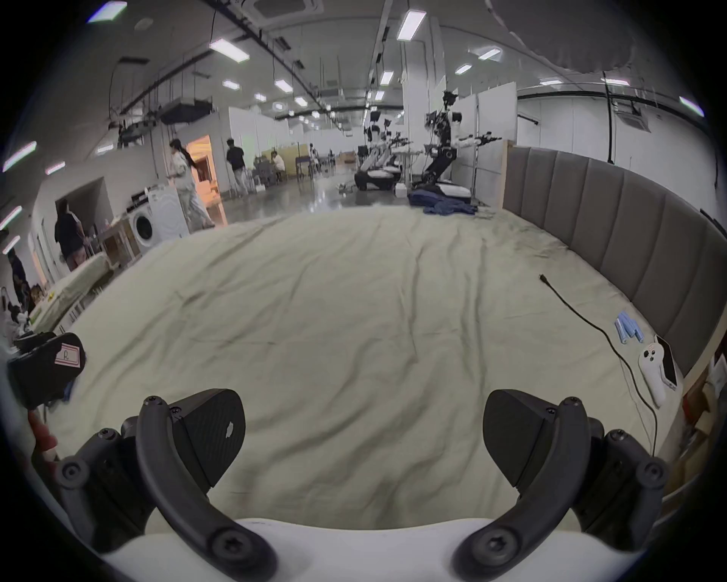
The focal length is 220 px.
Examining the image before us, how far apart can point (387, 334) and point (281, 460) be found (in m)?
0.213

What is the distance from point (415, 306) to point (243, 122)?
7974 mm

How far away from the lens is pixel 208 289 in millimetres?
422

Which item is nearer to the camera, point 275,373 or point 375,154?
point 275,373

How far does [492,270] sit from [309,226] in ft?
2.013

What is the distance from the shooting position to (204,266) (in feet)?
1.743

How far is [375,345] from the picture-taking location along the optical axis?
0.944 ft

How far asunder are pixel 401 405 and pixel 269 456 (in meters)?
0.152

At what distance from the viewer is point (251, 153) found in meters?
5.341

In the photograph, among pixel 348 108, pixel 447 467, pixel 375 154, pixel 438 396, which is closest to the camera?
pixel 447 467

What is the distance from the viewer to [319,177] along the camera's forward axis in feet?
19.998

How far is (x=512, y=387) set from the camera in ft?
0.696

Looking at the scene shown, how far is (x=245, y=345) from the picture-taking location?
289 mm

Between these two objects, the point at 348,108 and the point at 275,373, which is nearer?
the point at 275,373

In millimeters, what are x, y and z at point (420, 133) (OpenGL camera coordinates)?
(1517, 4227, -4642)

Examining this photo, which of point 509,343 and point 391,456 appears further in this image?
point 509,343

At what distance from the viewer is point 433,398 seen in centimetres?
21.8

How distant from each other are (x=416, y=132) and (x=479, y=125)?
296.9 cm

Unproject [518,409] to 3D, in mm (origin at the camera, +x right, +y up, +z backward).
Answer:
(60, -46, -61)

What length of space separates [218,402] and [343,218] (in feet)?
2.613

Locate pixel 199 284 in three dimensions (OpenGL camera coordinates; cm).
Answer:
(-41.4, 1.8, -44.4)

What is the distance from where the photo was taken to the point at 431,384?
233 millimetres

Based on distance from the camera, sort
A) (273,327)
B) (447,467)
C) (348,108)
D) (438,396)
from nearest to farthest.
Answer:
(447,467), (438,396), (273,327), (348,108)
